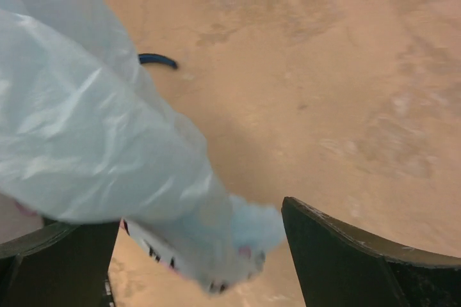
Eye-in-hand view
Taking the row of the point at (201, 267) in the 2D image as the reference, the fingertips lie above it.
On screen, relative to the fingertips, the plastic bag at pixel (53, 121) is higher.
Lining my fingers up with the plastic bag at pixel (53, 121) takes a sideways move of 4 centimeters to the left.
